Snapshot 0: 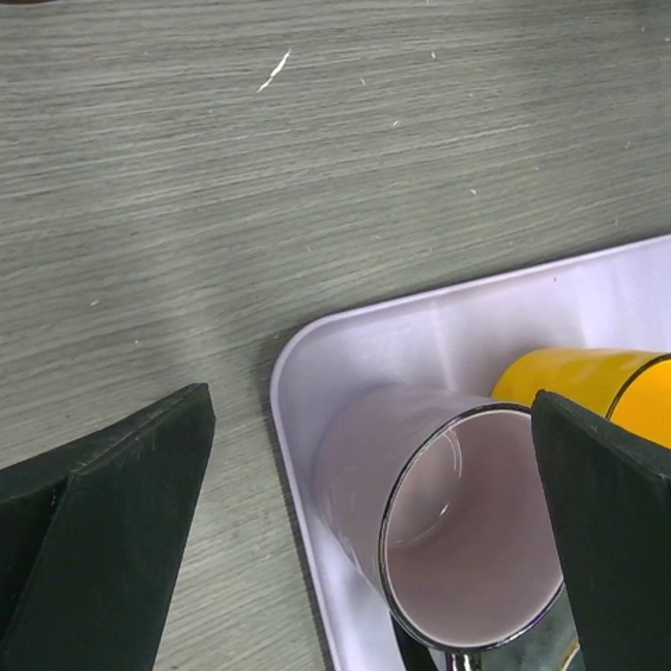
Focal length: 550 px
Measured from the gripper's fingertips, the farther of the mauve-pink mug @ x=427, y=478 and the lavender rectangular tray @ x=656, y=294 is the lavender rectangular tray.
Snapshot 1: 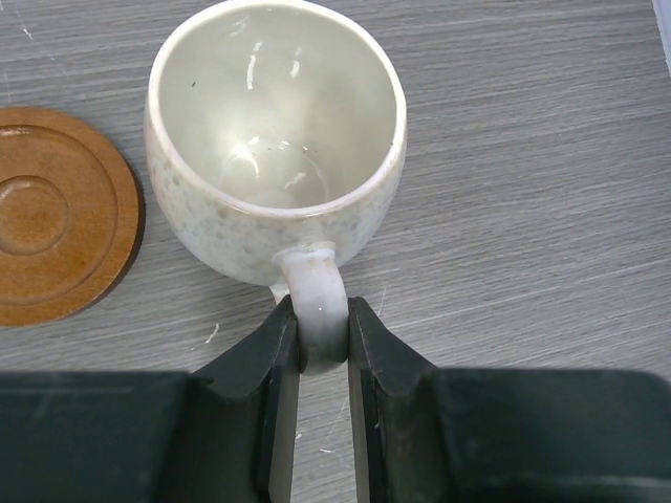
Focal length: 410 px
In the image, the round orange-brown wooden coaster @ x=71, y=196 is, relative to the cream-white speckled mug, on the left.
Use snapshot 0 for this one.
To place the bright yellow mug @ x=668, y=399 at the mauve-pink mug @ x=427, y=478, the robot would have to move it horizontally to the left in the image.
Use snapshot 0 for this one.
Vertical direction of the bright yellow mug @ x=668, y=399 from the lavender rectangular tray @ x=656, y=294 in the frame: down
